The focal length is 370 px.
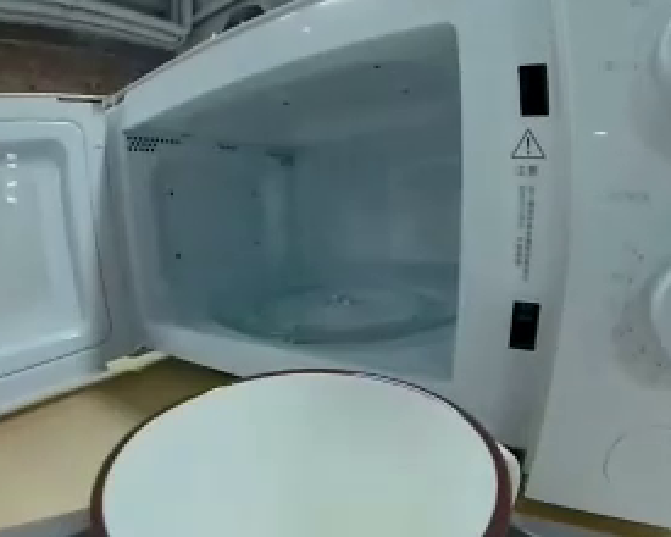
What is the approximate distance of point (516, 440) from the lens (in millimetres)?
155

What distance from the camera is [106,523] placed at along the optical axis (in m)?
0.068

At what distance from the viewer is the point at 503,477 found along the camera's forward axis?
82 millimetres

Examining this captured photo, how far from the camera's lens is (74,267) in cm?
28.1

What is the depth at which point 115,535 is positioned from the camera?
0.065 m

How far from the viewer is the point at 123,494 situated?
7.7cm

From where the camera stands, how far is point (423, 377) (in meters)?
0.187
